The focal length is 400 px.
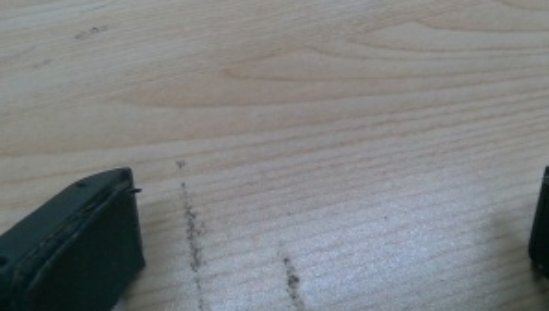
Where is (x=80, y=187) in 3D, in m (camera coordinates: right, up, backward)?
(-0.036, -0.006, -0.076)

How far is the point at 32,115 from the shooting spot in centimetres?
11.9

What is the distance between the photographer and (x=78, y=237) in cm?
6.7

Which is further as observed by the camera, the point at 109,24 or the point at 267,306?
the point at 109,24

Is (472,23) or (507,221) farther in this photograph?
(472,23)

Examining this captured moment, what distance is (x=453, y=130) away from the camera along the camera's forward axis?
11.0cm

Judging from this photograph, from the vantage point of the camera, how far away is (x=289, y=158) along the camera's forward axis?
4.28 inches

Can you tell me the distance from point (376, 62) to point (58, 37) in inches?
3.99

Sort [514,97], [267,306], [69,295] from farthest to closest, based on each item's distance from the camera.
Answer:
[514,97] → [267,306] → [69,295]

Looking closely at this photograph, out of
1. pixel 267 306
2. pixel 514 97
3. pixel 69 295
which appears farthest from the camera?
pixel 514 97

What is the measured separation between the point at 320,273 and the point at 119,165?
0.061m

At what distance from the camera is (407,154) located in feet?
0.353

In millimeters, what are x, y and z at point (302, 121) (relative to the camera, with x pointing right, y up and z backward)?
(8, 10, -114)

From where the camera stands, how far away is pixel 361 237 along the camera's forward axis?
0.322 feet

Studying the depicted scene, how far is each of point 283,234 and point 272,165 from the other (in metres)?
0.019

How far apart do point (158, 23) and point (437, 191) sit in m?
0.101

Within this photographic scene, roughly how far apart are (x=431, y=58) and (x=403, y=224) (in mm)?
55

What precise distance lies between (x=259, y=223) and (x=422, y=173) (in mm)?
45

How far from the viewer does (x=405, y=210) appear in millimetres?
101

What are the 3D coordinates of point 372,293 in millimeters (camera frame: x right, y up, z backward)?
(23, -32, -92)

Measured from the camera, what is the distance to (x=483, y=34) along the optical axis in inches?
4.92

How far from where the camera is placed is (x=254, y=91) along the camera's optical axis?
119 mm
